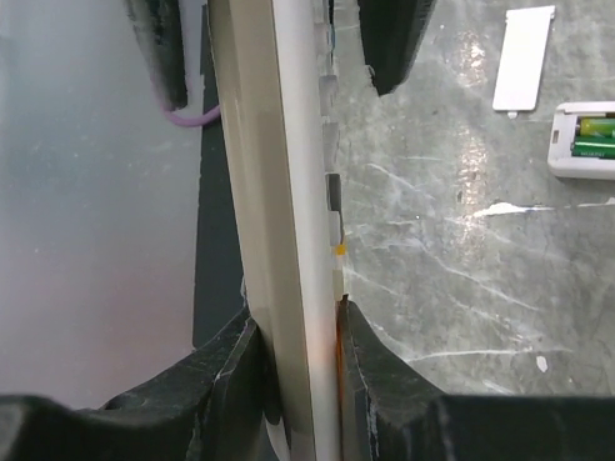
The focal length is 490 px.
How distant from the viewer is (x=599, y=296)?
0.246 meters

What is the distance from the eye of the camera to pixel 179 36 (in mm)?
94

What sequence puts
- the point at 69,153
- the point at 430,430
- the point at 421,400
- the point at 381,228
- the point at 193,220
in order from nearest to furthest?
the point at 430,430, the point at 421,400, the point at 381,228, the point at 193,220, the point at 69,153

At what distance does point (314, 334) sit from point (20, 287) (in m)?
0.536

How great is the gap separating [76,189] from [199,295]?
209 millimetres

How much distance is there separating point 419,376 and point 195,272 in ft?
1.069

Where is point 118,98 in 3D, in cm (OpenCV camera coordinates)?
(-18.4, -12.8, 48.7)

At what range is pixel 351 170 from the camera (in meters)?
0.338

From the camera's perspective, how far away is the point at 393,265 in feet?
1.019

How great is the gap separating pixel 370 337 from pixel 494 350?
0.613 feet

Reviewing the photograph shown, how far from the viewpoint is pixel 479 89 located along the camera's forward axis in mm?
298

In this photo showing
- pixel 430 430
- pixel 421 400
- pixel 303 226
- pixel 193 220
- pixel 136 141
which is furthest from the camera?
pixel 136 141

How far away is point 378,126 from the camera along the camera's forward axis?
1.089 feet

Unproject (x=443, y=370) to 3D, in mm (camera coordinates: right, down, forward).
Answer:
(80, 82, 283)

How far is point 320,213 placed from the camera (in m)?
0.099

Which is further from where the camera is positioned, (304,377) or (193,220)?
(193,220)

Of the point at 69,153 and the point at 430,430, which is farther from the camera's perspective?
the point at 69,153

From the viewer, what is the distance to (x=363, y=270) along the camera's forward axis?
321 mm

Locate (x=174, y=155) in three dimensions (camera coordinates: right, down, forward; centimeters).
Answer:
(-11.5, -6.4, 43.0)

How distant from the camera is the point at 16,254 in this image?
552mm

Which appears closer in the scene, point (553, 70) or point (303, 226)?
point (303, 226)

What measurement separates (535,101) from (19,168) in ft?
1.805

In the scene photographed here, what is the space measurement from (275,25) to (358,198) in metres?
0.251
